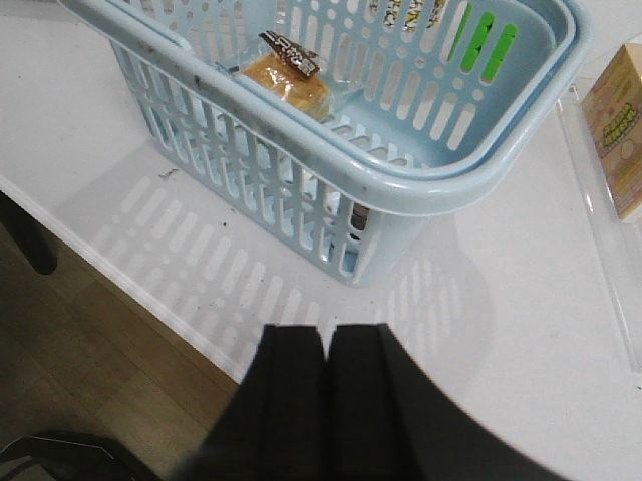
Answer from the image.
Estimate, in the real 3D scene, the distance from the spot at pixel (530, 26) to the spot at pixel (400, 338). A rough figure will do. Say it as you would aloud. Two hundred forty-five millimetres
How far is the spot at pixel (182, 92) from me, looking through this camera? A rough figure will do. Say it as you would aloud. Three hundred twenty-seven millimetres
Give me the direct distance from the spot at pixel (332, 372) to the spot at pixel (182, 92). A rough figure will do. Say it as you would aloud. Two hundred seventy-four millimetres
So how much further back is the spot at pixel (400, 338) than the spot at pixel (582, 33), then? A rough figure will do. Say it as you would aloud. Seventy-eight millimetres
